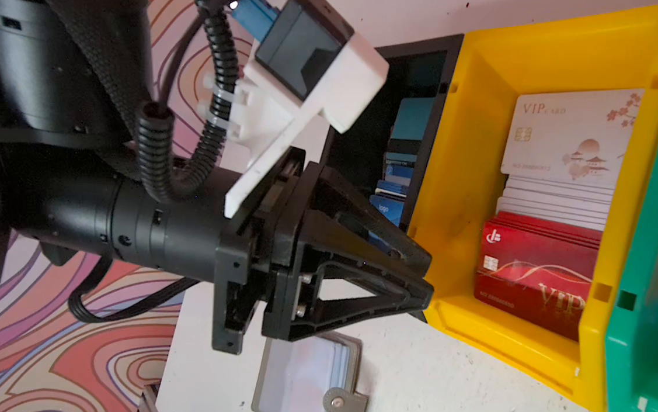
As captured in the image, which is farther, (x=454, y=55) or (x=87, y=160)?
(x=454, y=55)

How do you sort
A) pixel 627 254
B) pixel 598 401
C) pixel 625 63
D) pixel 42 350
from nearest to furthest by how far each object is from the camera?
pixel 627 254
pixel 598 401
pixel 625 63
pixel 42 350

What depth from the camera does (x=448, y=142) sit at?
0.235m

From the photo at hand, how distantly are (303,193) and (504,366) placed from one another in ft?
0.582

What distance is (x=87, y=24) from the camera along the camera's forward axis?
0.159 m

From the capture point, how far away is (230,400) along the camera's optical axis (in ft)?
1.733

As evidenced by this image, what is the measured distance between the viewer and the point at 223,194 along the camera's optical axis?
0.650ft

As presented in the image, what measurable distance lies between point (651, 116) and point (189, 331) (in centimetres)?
68.1

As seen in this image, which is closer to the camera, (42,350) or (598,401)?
(598,401)

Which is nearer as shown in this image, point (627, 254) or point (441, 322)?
point (627, 254)

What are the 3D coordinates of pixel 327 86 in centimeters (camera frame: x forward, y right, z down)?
(15.3, 0.1, -4.2)

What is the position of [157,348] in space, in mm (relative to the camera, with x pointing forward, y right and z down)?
(788, -309, 251)

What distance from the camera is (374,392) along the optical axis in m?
0.337

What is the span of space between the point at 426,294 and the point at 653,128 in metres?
0.126

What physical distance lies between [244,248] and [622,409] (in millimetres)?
182

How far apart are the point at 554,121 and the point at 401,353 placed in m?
0.208

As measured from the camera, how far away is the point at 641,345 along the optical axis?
140mm

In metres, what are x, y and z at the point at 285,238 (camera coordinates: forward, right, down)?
(0.175, -0.017, 0.014)

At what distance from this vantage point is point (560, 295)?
0.218 m

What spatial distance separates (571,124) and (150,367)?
805 mm

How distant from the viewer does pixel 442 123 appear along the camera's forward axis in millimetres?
240

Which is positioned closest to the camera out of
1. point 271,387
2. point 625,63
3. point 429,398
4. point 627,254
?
point 627,254

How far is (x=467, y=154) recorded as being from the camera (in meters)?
0.246
